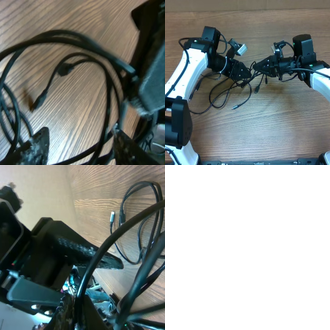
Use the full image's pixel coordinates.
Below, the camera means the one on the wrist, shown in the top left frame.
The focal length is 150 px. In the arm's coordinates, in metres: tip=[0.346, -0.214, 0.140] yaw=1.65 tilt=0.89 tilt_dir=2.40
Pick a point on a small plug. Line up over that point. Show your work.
Small plug: pixel (65, 69)
Spot straight below the gripper: (10, 113)
Error right in the image: about 0.093 m
Error up in the image: about 0.077 m
Image right, in the arm's axes = (cos(yaw), sin(yaw)) = (cos(1.65), sin(1.65)) = (-0.079, 0.997)
Image up, in the arm's axes = (-sin(yaw), cos(yaw)) = (-0.997, -0.079)
Move = error right * image right + error up * image up = 0.093 * (-0.079, 0.997) + 0.077 * (-0.997, -0.079) = (-0.084, 0.087) m
Target = tip + move = (0.346, -0.214) + (-0.084, 0.087) = (0.262, -0.127) m
Length of the move = sqrt((-0.084)^2 + 0.087^2) = 0.121 m
Lined up already (within 0.02 m)? 0.121 >= 0.02, so no
